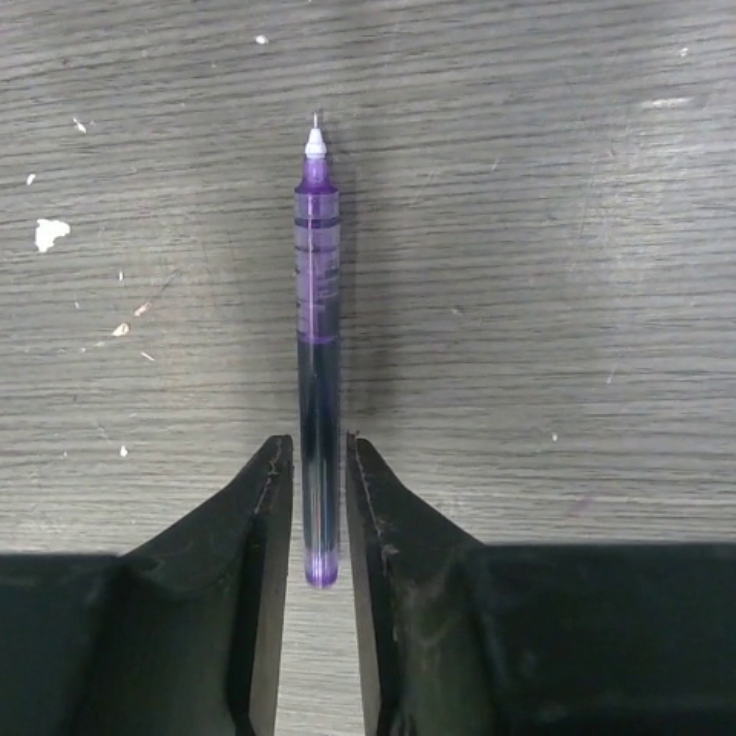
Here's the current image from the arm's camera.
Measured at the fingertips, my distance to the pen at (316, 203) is 59 mm.
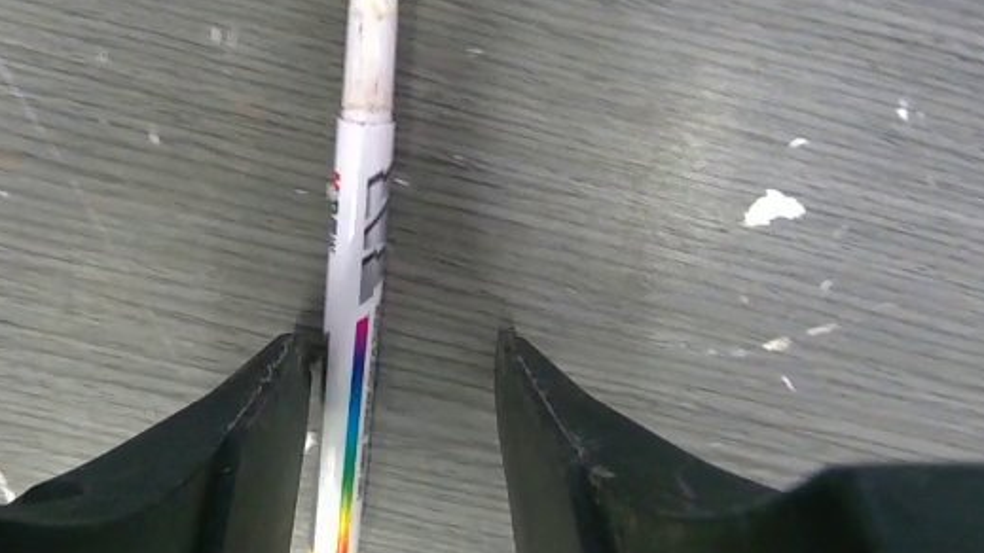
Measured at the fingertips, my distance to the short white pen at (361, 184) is 36 mm.
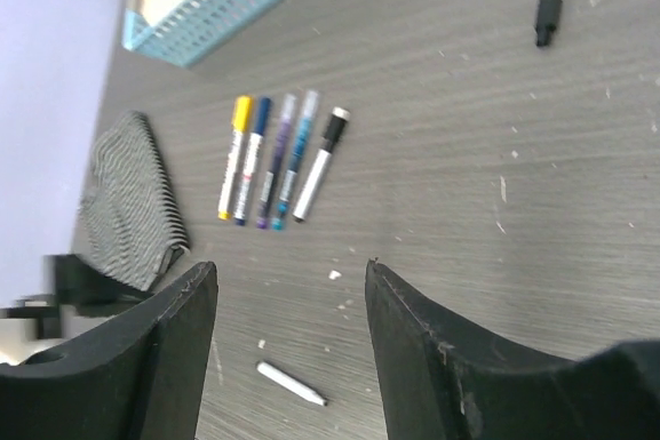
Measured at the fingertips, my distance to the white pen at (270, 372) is 290 mm.
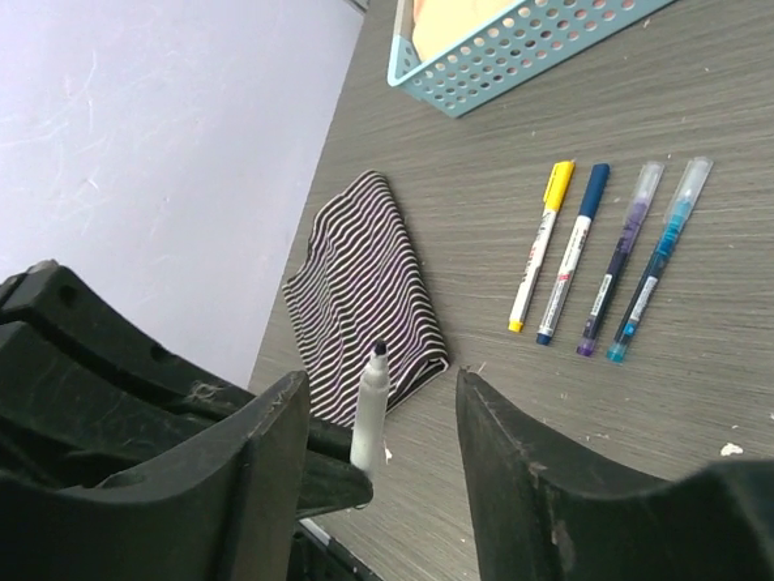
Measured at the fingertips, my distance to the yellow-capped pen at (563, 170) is 318 mm.
